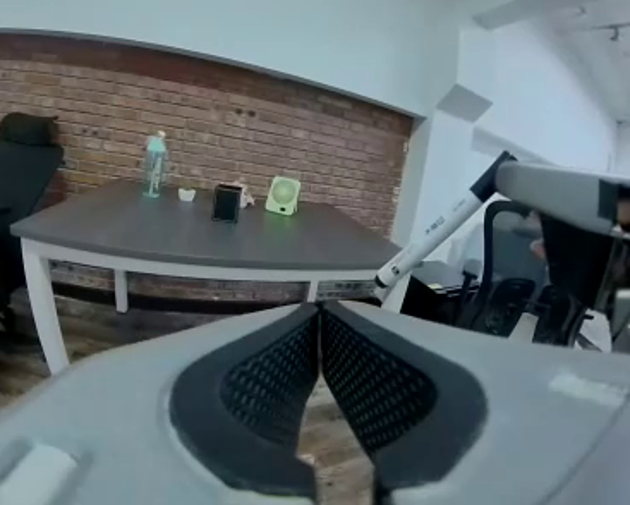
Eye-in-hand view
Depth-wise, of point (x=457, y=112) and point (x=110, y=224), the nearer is point (x=110, y=224).
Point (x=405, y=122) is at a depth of 1.5 meters.
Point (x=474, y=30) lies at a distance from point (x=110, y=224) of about 2.2 meters.
